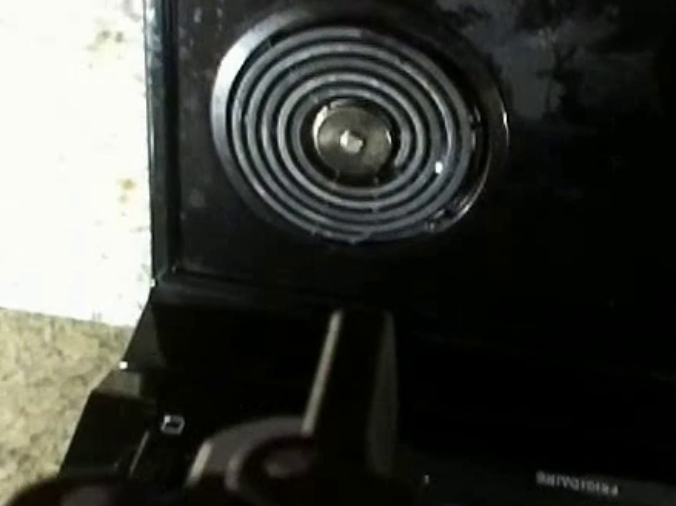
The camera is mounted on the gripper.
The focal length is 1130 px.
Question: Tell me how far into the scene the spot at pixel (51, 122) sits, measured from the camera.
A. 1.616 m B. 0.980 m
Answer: B

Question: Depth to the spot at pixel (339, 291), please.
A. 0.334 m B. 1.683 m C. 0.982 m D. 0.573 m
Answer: C

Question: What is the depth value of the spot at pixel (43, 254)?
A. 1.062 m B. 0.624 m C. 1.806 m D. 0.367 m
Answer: A

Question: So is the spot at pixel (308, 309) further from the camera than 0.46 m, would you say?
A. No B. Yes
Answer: B

